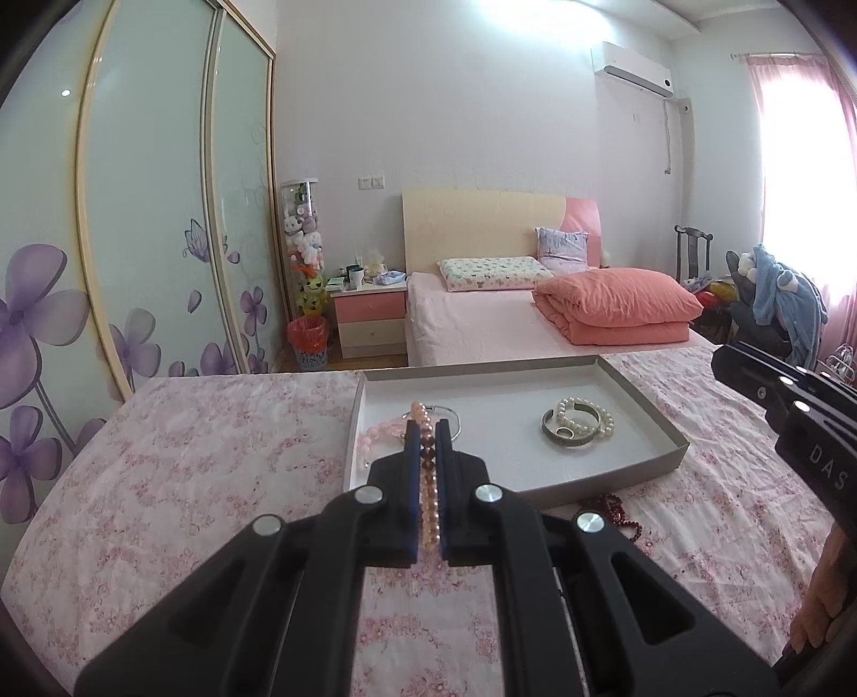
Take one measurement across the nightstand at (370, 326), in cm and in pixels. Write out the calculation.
Physical span ≈ 46.1 cm
Edges: (367, 283), (373, 355)
Apparent span = √((373 − 367)² + (355 − 283)²) = 72 px
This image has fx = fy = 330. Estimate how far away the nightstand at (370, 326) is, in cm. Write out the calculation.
Distance = focal length × physical span / apparent span = 330 × 46.1 / 72 = 211.3 cm
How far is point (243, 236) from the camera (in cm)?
151.8
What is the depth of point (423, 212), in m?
2.047
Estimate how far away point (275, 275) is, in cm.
201.9
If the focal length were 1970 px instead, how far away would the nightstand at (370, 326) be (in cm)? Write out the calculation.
Distance = focal length × physical span / apparent span = 1970 × 46.1 / 72 = 1261.3 cm
